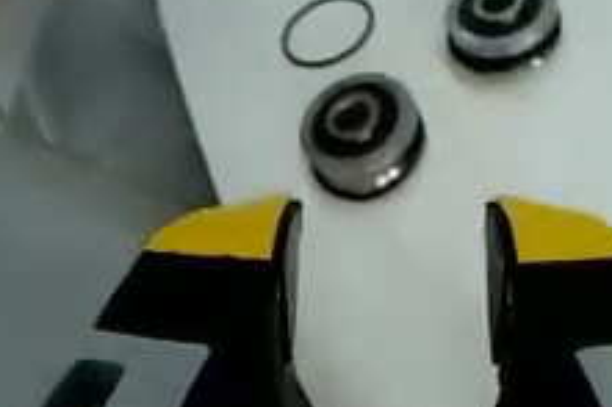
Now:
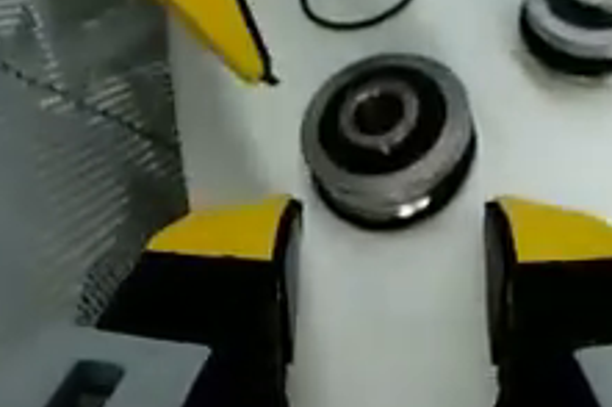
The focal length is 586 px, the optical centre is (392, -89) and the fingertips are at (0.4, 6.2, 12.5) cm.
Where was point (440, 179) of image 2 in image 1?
[402, 153]
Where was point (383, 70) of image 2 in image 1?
[352, 87]
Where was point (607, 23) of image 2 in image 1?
[508, 30]
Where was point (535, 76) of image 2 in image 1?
[462, 76]
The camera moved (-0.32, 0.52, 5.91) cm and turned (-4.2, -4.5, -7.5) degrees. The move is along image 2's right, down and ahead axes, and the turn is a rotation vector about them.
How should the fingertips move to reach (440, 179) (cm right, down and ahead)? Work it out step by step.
In image 1: (402, 153)
Lens distortion: large, but it has little effect on this depth
Without the rotation = (402, 153) rotated by (4.2, 4.5, 7.5) degrees = (419, 107)
Shift in y = 107 - 179 = -72 px
Pixels from centre = 107 - (-89) = 196 px
Depth = (focal length * move down - pixels from centre * move ahead) / shift = (586 * 0.52 - 196 * 5.91) / (-72) = (304.72 - 1158.36) / (-72) = -853.64 / (-72) = 11.9 cm
Right of the camera ~ 1.0 cm
Down from the camera ~ 5.9 cm
From the fingertips = (right, down, depth) - fingertips = (1.0, 5.9, 11.9) - (0.4, 6.2, 12.5) = (0.6, -0.3, -0.6) cm
Would the fingertips close on that exact spot? yes
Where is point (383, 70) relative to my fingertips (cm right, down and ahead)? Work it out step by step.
In image 1: (352, 87)
Lens distortion: too large to triangulate
Depth ~ 14.2 cm
Right of the camera = (x - centre x) * depth / focal length = (383 - 392) * 14.2 / 586 = -0.2 cm
Down from the camera = (y - centre y) * depth / focal length = (70 - (-89)) * 14.2 / 586 = 3.9 cm
From the fingertips = (right, down, depth) - fingertips = (-0.2, 3.9, 14.2) - (0.4, 6.2, 12.5) = (-0.6, -2.3, 1.7) cm
Would the fingertips close on that exact spot? no
